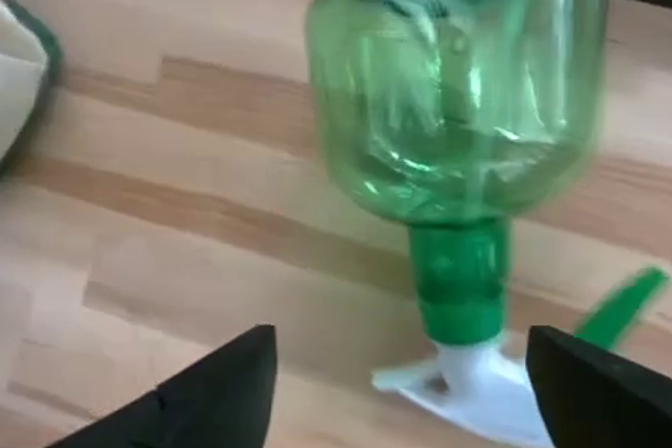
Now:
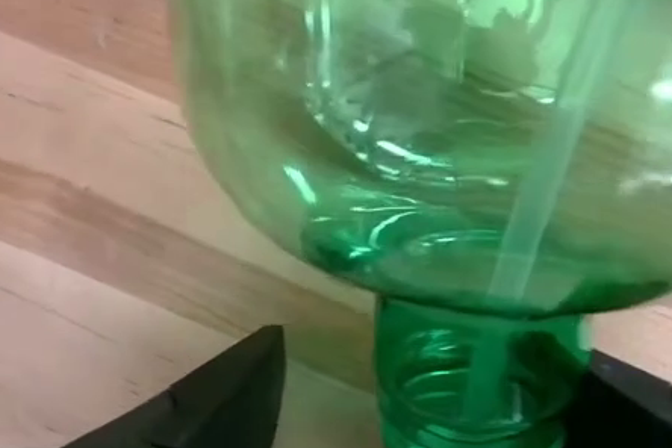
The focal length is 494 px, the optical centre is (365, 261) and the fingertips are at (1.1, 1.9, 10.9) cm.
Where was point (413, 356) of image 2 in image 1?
[432, 251]
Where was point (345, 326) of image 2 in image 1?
[392, 262]
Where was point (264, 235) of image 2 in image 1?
[363, 209]
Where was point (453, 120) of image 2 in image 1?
[436, 146]
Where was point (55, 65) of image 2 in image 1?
[213, 138]
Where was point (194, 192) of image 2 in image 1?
[298, 197]
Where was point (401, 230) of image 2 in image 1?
[420, 202]
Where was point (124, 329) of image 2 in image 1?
[272, 276]
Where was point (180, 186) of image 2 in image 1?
[290, 194]
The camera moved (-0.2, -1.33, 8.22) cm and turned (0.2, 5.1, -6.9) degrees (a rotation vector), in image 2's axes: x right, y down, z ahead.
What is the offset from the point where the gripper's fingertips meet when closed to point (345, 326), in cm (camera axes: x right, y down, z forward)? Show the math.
Match in image 1: (392, 262)
Lens distortion: small
Corrected for the turn = (392, 262) rotated by (-0.2, -5.1, 6.9) degrees = (348, 264)
Disparity in y = 264 - 326 = -62 px
Pixels from centre = 264 - 261 = 3 px
Depth = (focal length × move down - pixels from centre × move ahead) / disparity = (494 × (-1.33) - 3 × 8.22) / (-62) = (-657.02 - 24.66) / (-62) = -681.68 / (-62) = 11.0 cm
Right of the camera = (x - centre x) × depth / focal length = (345 - 365) × 11.0 / 494 = -0.4 cm
Down from the camera = (y - centre y) × depth / focal length = (326 - 261) × 11.0 / 494 = 1.4 cm
Offset = (right, down, depth) - fingertips = (-0.4, 1.4, 11.0) - (1.1, 1.9, 10.9) = (-1.5, -0.5, 0.1) cm
Is that point where the fingertips would close? yes
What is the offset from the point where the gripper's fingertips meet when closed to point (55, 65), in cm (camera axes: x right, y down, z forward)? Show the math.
Match in image 1: (213, 138)
Lens distortion: small
Corrected for the turn = (213, 138) rotated by (-0.2, -5.1, 6.9) degrees = (180, 115)
Disparity in x = 180 - 55 = 125 px
Pixels from centre = 180 - 365 = -185 px
Depth = (focal length × move right - pixels from centre × move ahead) / disparity = (494 × (-0.2) - (-185) × 8.22) / 125 = (-98.8 - (-1520.7)) / 125 = 1421.9 / 125 = 11.4 cm
Right of the camera ≈ -7.3 cm
Down from the camera ≈ -4.6 cm
Offset = (right, down, depth) - fingertips = (-7.3, -4.6, 11.4) - (1.1, 1.9, 10.9) = (-8.4, -6.5, 0.5) cm
Is that point where the fingertips would close? no
